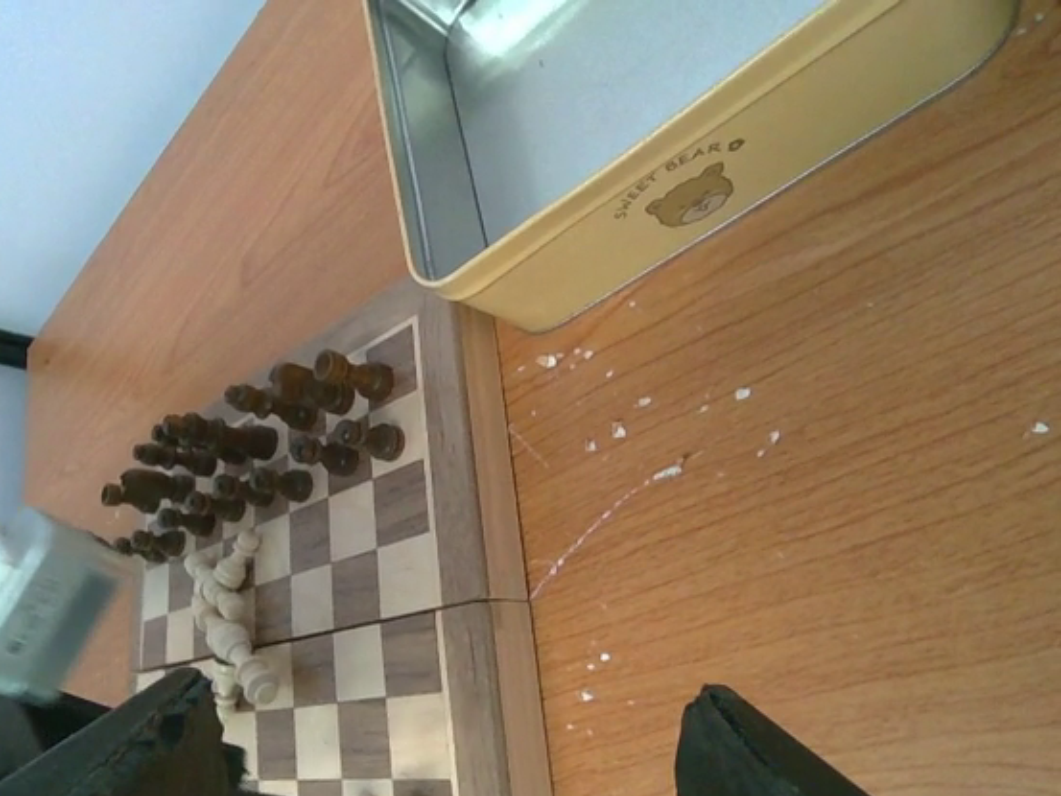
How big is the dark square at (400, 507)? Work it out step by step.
True size ≈ 2.8 cm
Endpoints: (398, 468), (403, 537)
Size in the image = sqrt((403 - 398)^2 + (537 - 468)^2) = 69 px
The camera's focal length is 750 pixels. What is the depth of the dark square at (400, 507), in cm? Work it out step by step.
Distance from the camera = focal length * true size / size in the image = 750 * 2.8 / 69 = 30.4 cm
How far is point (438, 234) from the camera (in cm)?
29.0
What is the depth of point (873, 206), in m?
0.215
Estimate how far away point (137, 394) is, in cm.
57.3
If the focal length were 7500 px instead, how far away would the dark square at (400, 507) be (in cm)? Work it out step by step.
Distance from the camera = focal length * true size / size in the image = 7500 * 2.8 / 69 = 304.3 cm
